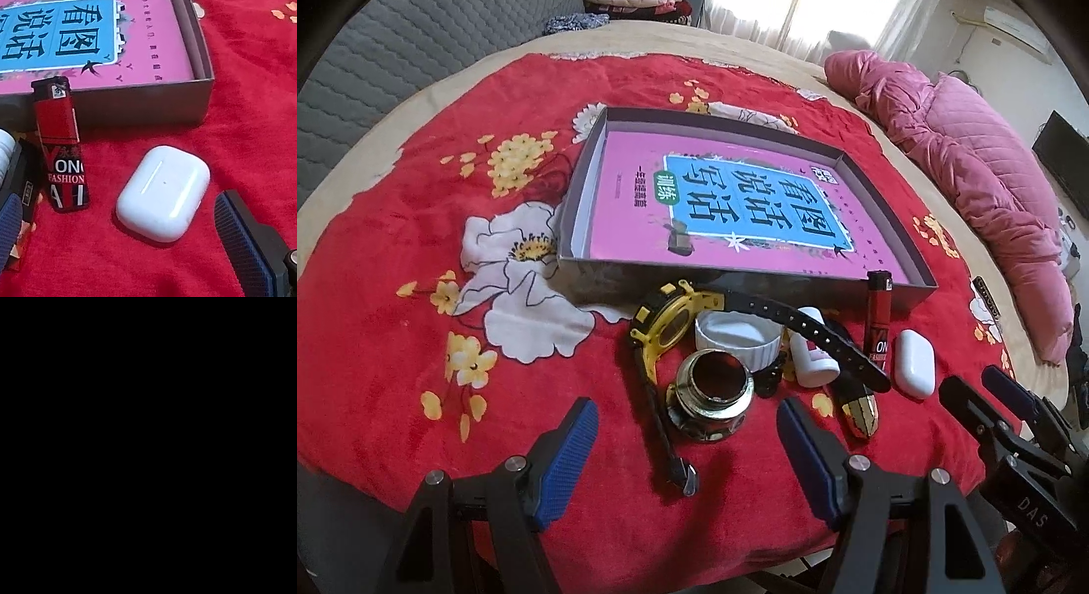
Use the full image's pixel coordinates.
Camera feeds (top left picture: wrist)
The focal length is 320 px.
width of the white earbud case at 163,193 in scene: 43mm
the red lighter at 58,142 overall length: 80mm
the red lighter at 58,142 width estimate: 23mm
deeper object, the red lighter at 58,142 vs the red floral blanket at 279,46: The red floral blanket
